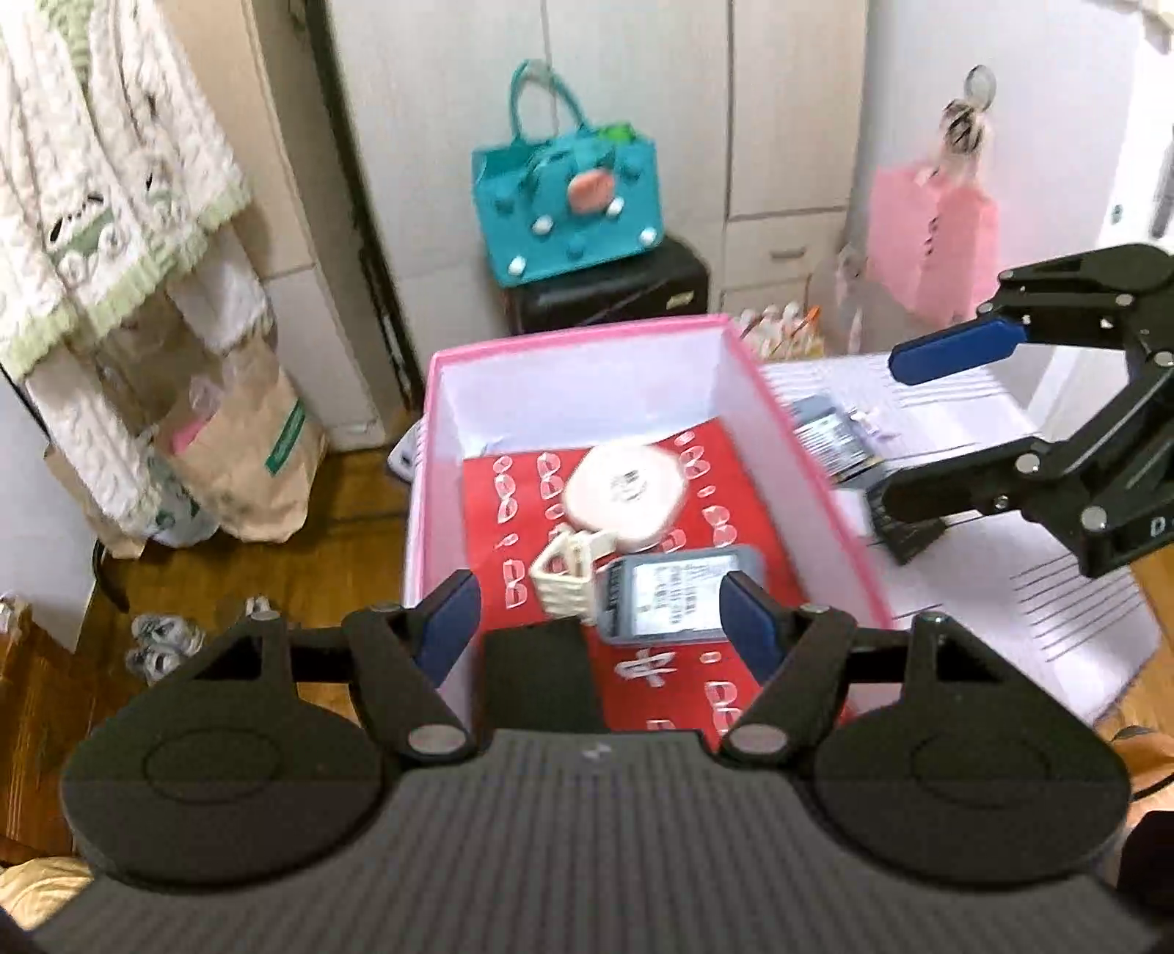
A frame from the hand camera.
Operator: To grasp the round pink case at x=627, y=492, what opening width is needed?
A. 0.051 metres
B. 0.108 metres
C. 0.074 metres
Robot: C
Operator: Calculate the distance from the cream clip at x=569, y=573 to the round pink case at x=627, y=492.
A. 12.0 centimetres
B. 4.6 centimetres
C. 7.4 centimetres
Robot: C
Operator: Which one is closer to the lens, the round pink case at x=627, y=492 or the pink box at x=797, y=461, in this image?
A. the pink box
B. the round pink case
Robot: A
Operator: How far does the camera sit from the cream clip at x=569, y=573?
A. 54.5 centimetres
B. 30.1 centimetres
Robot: B
